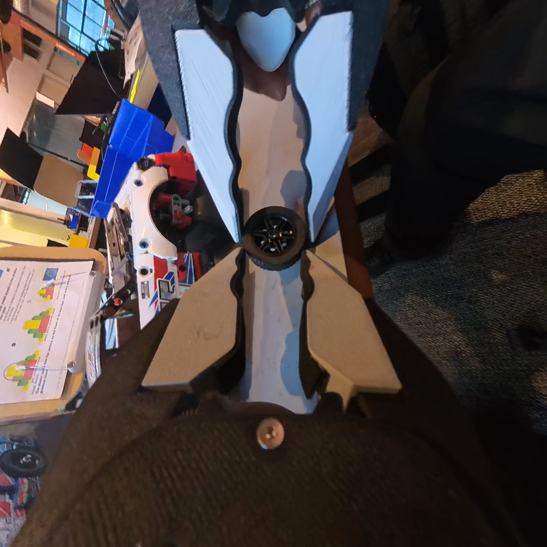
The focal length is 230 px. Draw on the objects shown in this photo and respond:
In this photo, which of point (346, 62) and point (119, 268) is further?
point (119, 268)

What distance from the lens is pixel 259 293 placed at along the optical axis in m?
0.19

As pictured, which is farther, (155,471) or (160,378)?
(160,378)

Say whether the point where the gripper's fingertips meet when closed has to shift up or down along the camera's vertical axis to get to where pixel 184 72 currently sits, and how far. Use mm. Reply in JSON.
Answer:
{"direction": "up", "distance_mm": 75}

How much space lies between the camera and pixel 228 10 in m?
0.09

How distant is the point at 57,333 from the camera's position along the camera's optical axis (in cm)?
46.4

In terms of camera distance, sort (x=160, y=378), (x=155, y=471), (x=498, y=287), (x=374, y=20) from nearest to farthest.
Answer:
1. (x=155, y=471)
2. (x=160, y=378)
3. (x=374, y=20)
4. (x=498, y=287)

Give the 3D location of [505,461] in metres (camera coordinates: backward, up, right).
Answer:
(-0.250, -0.205, 0.253)

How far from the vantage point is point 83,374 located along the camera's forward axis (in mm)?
454

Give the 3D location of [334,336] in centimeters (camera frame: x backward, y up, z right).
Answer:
(-7.7, -2.1, 2.1)

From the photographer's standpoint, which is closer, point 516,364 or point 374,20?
point 374,20

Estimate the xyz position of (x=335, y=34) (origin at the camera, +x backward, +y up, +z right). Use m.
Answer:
(-0.092, 0.096, 0.025)

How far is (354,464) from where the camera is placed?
4.5 cm

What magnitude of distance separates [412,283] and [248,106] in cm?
68.9

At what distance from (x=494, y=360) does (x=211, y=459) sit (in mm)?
775

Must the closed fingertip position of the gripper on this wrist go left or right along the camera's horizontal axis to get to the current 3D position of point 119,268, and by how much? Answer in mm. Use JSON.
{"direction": "left", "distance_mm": 126}

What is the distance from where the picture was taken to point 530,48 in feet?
0.62

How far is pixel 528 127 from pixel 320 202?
0.795ft

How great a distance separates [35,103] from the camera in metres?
4.78

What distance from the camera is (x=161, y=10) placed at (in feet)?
0.31

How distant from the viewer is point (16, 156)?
1.41 m

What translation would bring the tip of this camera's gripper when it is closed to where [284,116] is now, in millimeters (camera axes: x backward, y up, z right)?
(-58, 128, 11)

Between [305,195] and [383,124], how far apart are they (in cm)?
68.7

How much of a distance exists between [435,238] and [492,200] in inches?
9.70

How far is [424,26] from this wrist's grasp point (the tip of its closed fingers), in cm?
62.2

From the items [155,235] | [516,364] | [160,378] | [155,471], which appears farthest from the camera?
[516,364]

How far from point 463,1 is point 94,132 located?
4381mm
